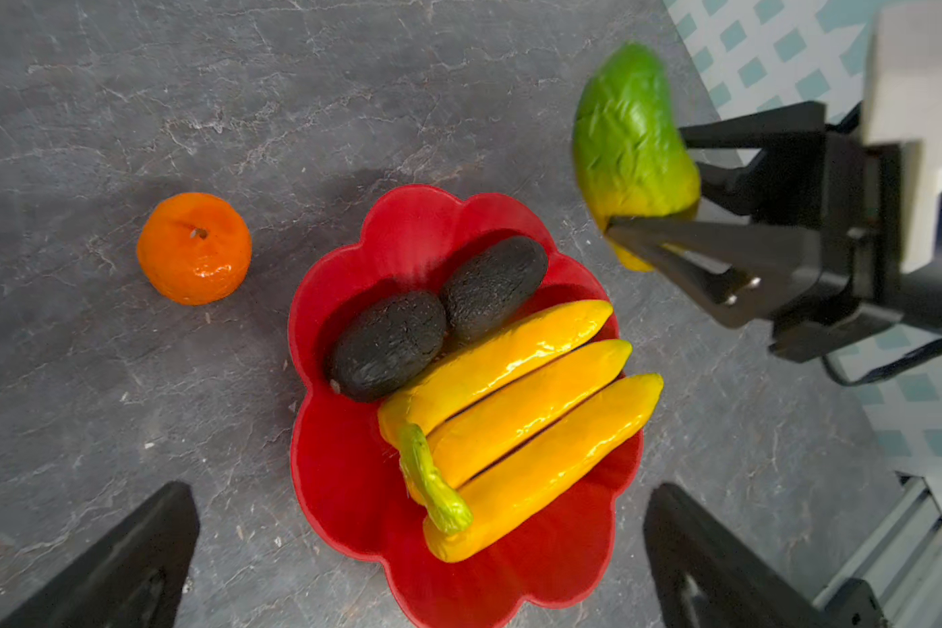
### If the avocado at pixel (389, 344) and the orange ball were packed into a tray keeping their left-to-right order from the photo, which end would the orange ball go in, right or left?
left

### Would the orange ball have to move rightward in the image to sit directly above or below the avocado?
yes

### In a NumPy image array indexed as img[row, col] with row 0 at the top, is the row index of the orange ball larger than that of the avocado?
no

